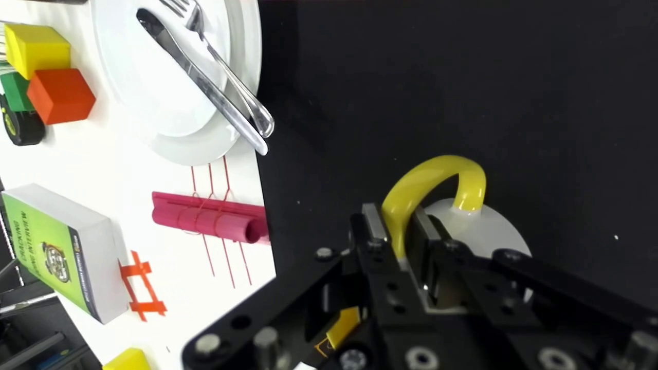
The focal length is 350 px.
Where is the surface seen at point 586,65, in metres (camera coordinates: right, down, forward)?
(0.143, -0.065, 0.192)

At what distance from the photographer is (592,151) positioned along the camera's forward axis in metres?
0.202

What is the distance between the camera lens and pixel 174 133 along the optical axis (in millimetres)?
351

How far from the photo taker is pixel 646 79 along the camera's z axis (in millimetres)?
181

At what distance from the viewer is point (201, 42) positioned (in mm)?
310

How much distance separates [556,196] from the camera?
0.713 ft

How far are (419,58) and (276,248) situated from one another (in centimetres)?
22.2

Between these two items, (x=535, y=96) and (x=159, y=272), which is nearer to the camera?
(x=535, y=96)

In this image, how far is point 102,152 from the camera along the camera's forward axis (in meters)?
0.485

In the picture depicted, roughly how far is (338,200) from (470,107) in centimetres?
12.7

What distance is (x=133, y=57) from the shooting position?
368 millimetres

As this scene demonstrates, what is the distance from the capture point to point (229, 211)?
1.228 ft

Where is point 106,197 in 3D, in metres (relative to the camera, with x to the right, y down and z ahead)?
(-0.318, 0.018, 0.517)

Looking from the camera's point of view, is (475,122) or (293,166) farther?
(293,166)

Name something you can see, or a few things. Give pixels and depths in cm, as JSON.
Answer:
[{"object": "yellow handle", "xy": [437, 171], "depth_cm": 16.2}]

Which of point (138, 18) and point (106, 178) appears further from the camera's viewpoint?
point (106, 178)

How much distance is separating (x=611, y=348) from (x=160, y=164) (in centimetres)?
43.4

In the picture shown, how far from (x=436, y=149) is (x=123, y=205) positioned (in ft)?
1.455
